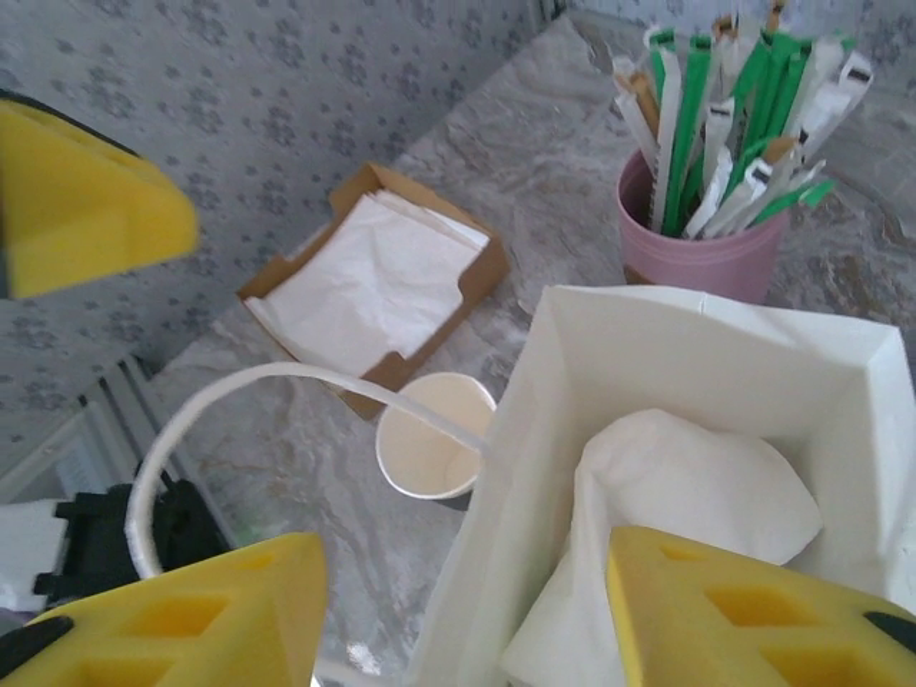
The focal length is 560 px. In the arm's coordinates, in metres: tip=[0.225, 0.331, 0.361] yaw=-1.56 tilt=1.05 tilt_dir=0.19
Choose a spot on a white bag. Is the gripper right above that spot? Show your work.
White bag: at (819, 385)
Where the gripper would land: (589, 643)
Gap right in the picture ≈ 0.100 m
Gap up in the picture ≈ 0.074 m
Picture right, in the arm's axes = (cos(yaw), sin(yaw)) = (cos(-1.56), sin(-1.56)) = (0.011, -1.000)
Picture up, in the arm's axes = (-sin(yaw), cos(yaw)) = (1.000, 0.011)
Move = gap right × picture right + gap up × picture up = 0.100 × (0.011, -1.000) + 0.074 × (1.000, 0.011) = (0.075, -0.099) m
New position = tip + move = (0.225, 0.331) + (0.075, -0.099) = (0.300, 0.232) m
Length of the move = √(0.075² + (-0.099)²) = 0.124 m
Lined up (within 0.02 m)? 0.124 ≥ 0.02, so no
